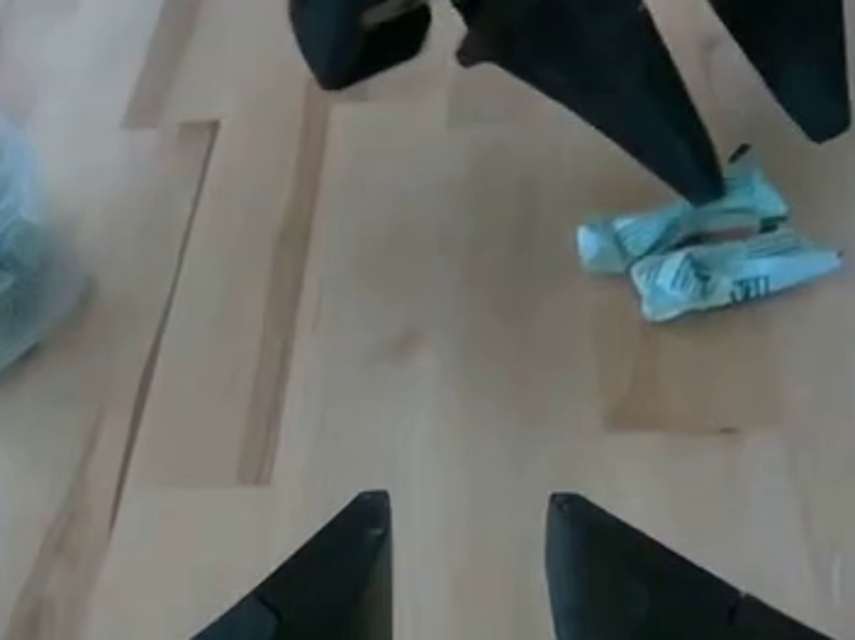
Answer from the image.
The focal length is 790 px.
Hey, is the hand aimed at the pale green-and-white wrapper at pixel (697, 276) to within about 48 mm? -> no
